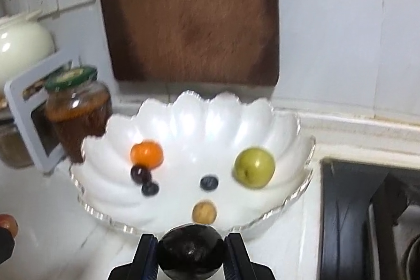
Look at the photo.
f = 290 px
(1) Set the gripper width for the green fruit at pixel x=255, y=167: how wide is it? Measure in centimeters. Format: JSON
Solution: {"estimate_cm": 4.8}
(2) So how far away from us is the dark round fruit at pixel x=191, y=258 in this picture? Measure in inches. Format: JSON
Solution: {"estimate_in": 4.3}
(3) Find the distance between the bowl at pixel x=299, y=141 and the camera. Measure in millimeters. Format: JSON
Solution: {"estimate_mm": 333}
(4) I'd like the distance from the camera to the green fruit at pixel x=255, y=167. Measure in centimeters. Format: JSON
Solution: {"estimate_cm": 32.3}
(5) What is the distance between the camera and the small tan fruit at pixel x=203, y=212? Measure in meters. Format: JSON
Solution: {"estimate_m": 0.297}
